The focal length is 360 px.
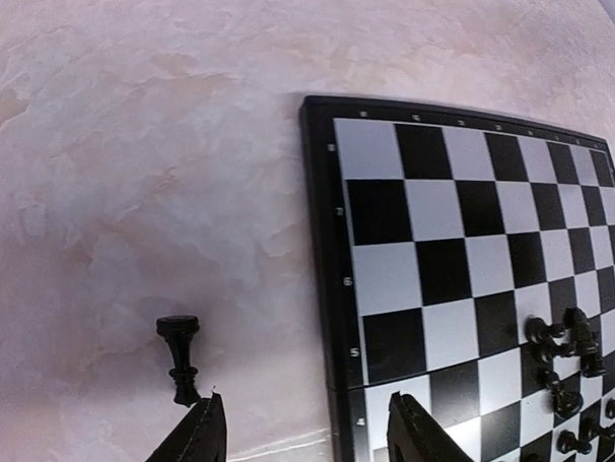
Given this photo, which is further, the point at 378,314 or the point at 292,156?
the point at 292,156

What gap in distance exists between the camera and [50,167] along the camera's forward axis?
0.152m

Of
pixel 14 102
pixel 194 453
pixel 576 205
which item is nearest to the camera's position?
pixel 194 453

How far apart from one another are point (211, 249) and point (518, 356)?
175 mm

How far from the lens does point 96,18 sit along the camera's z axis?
17.4 centimetres

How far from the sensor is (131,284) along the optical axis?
0.151 m

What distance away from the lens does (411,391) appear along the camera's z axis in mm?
153

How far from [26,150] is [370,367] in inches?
8.23

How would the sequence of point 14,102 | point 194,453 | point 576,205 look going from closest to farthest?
point 194,453, point 14,102, point 576,205

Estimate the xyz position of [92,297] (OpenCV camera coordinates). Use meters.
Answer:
(-0.100, 0.031, 0.145)

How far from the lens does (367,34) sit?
0.698ft

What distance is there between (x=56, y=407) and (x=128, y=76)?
178mm

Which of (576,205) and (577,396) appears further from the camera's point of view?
(576,205)

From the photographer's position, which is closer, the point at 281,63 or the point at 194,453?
the point at 194,453

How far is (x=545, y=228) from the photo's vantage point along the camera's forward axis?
0.631ft

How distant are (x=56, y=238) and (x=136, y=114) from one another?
0.076 m

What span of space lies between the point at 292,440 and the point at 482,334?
0.110 meters

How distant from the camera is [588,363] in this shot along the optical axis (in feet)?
0.580

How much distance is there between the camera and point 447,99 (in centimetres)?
21.5

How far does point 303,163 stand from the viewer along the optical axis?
182mm

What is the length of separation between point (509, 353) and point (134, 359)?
7.60 inches

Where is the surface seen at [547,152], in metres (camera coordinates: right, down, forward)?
(0.167, -0.055, 0.208)

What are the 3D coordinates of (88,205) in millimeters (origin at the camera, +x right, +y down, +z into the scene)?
(-107, -13, 153)
